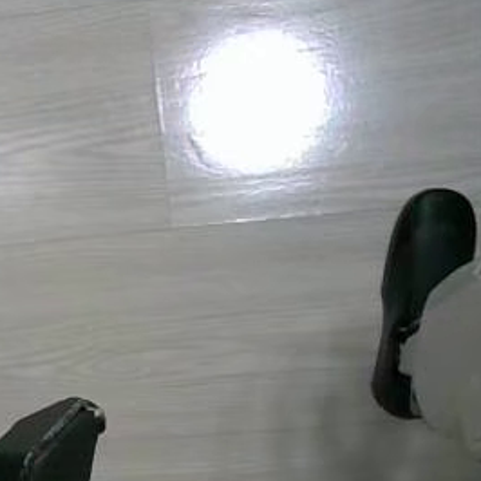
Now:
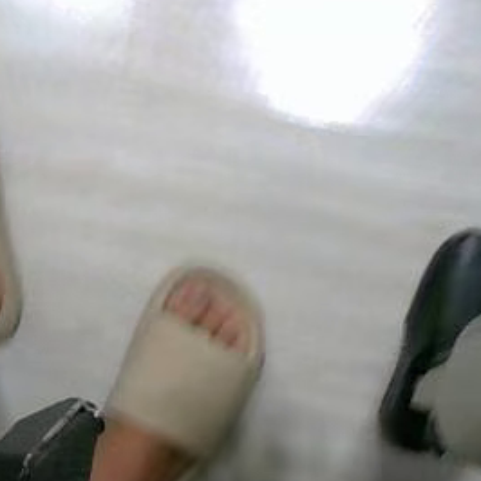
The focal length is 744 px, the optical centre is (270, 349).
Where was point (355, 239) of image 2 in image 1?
out of view
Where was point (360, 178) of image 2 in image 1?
[180, 477]
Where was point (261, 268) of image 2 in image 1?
out of view
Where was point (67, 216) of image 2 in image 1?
out of view
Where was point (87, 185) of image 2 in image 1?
out of view
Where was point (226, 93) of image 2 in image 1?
hidden
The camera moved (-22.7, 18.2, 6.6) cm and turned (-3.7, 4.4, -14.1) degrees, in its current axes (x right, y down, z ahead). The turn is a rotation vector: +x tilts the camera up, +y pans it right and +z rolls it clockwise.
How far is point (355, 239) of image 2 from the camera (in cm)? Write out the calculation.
Same point in image 1: out of view, so can't triangulate
Depth by eye ≈ 61.3 cm
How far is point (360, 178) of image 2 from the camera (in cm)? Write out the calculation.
Same point in image 1: (180, 477)
Lens distortion: small
Without the rotation = (180, 477) rotated by (3.7, -4.4, 14.1) degrees = (100, 397)
Disparity in x = 100 - 360 = -260 px
Pixels from centre = 100 - 270 = -170 px
Depth = (focal length · move right - pixels from centre · move ahead) / disparity = (744 · (-22.7) - (-170) · 6.6) / (-260) = (-16888.8 - (-1122)) / (-260) = -15766.8 / (-260) = 60.6 cm
